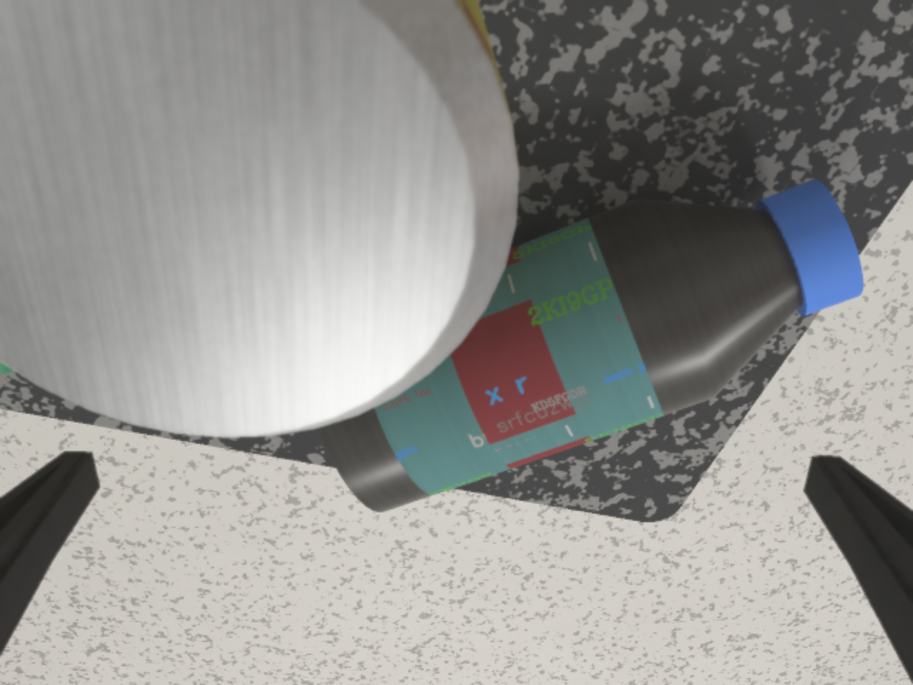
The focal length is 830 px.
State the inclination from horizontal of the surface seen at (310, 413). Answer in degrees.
About 0 degrees
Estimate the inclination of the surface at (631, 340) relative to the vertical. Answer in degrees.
About 63 degrees
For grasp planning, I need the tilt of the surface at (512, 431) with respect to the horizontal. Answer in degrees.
About 1 degree
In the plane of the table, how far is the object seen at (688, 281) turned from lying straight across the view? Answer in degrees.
About 24 degrees
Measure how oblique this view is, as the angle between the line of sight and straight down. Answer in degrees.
About 38 degrees
